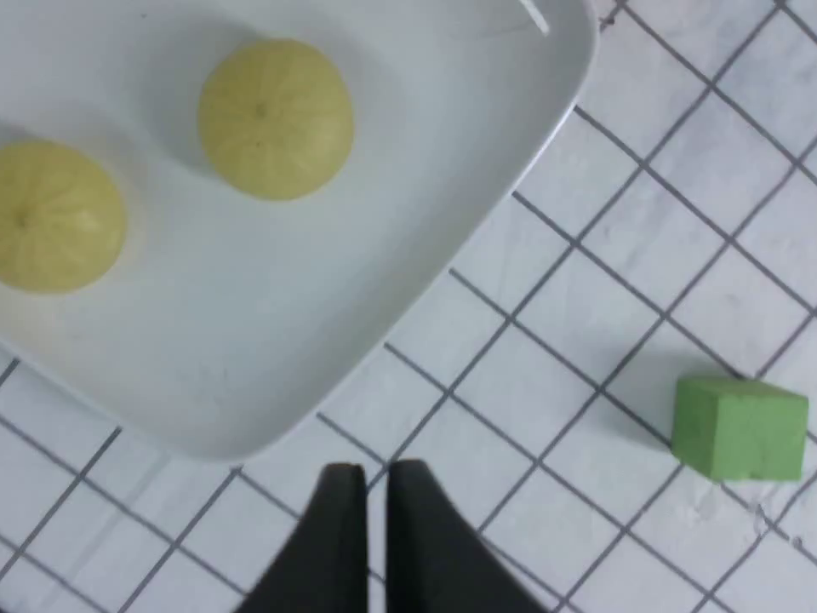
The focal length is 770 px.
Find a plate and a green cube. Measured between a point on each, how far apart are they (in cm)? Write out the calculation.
Plate: pixel (254, 292), depth ≈ 29.9 cm
Green cube: pixel (742, 418), depth ≈ 28.3 cm
Gap in the image plane ≈ 18.6 cm
Depth gap = 29.9 − 28.3 = 1.6 cm
Total distance = √(gap in the image plane² + depth gap²) = √(18.6² + 1.6²) = 18.7 cm
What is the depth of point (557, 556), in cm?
32.4
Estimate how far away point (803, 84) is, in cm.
30.2
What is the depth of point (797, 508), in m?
0.33
